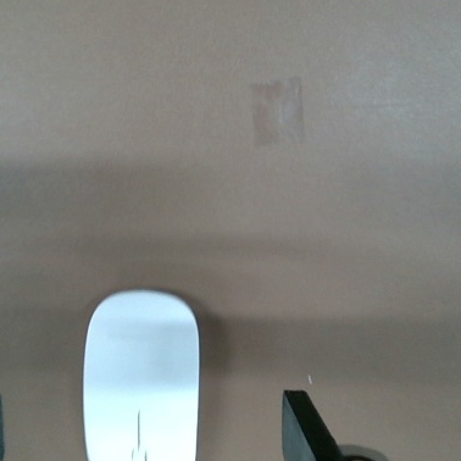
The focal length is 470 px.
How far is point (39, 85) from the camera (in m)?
0.23
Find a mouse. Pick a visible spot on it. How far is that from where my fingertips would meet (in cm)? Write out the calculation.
Where the fingertips would meet: at (144, 401), depth ≈ 16.4 cm
Mouse: at (142, 350), depth ≈ 24.1 cm
Forward = object depth - fingertip depth = 24.1 - 16.4 = 7.7 cm
Right of the fingertips ≈ -0.6 cm
Down from the fingertips ≈ 0.3 cm
Distance = sqrt(forward^2 + right^2 + down^2) = sqrt(7.7^2 + (-0.6)^2 + 0.3^2) = 7.7 cm
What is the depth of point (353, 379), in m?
0.24
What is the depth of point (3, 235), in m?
0.25
